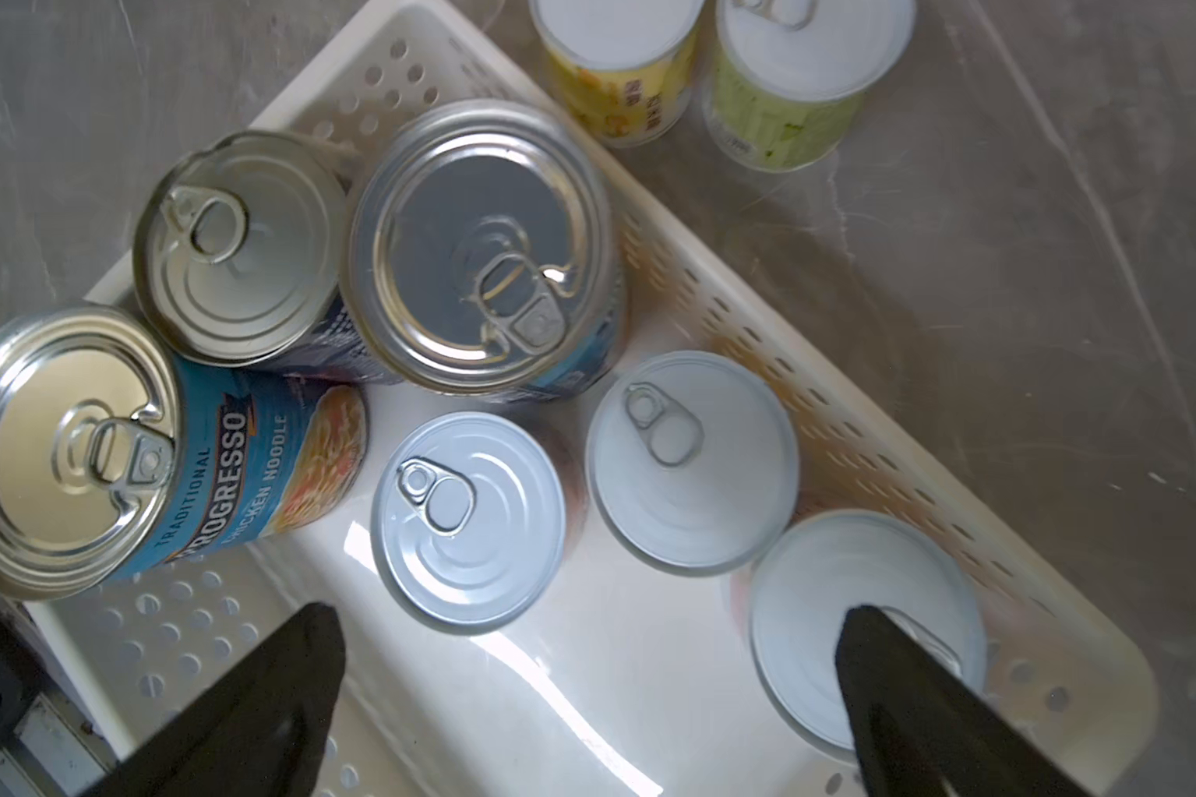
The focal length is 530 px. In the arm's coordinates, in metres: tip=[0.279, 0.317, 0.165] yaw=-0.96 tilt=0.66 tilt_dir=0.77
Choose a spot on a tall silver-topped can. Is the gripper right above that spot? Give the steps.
Tall silver-topped can: at (483, 293)
Going straight down, the gripper lands at: (614, 539)
Offset right in the picture ~ -0.036 m
Offset up in the picture ~ 0.071 m
Picture right, in the arm's axes = (cos(yaw), sin(yaw)) = (cos(-0.96), sin(-0.96)) = (0.574, -0.819)
Picture up, in the arm's axes = (-sin(yaw), cos(yaw)) = (0.819, 0.574)
Move = offset right * picture right + offset up * picture up = -0.036 * (0.574, -0.819) + 0.071 * (0.819, 0.574) = (0.037, 0.070) m
New position = tip + move = (0.279, 0.317) + (0.037, 0.070) = (0.316, 0.387) m
Length of the move = sqrt(0.037**2 + 0.070**2) = 0.079 m
Lined up (within 0.02 m)? 0.079 >= 0.02, so no
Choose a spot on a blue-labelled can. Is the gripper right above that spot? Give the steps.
Blue-labelled can: at (114, 458)
Going straight down, the gripper lands at: (614, 539)
Offset right in the picture ~ -0.151 m
Offset up in the picture ~ 0.025 m
Picture right, in the arm's axes = (cos(yaw), sin(yaw)) = (cos(-0.96), sin(-0.96)) = (0.574, -0.819)
Picture up, in the arm's axes = (-sin(yaw), cos(yaw)) = (0.819, 0.574)
Move = offset right * picture right + offset up * picture up = -0.151 * (0.574, -0.819) + 0.025 * (0.819, 0.574) = (-0.066, 0.138) m
New position = tip + move = (0.279, 0.317) + (-0.066, 0.138) = (0.213, 0.455) m
Length of the move = sqrt((-0.066)**2 + 0.138**2) = 0.153 m
Lined up (within 0.02 m)? 0.153 >= 0.02, so no
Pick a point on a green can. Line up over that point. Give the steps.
Green can: at (816, 7)
Going straight down, the gripper lands at: (614, 539)
Offset right in the picture ~ 0.080 m
Offset up in the picture ~ 0.191 m
Picture right, in the arm's axes = (cos(yaw), sin(yaw)) = (cos(-0.96), sin(-0.96)) = (0.574, -0.819)
Picture up, in the arm's axes = (-sin(yaw), cos(yaw)) = (0.819, 0.574)
Move = offset right * picture right + offset up * picture up = 0.080 * (0.574, -0.819) + 0.191 * (0.819, 0.574) = (0.202, 0.044) m
New position = tip + move = (0.279, 0.317) + (0.202, 0.044) = (0.481, 0.361) m
Length of the move = sqrt(0.202**2 + 0.044**2) = 0.207 m
Lined up already (within 0.02 m)? 0.207 >= 0.02, so no
